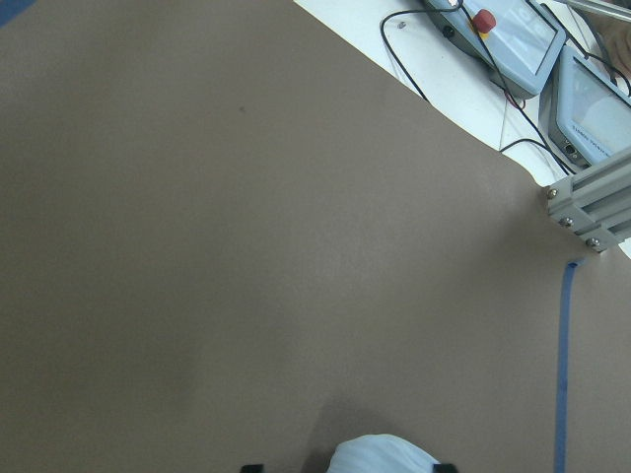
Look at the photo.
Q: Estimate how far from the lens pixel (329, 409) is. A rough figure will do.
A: Close to 23 cm.
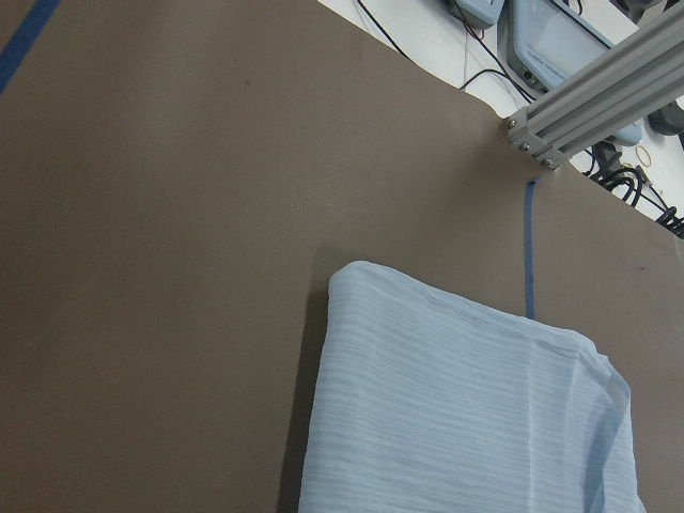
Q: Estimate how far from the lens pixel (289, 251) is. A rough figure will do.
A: Close to 31 cm.
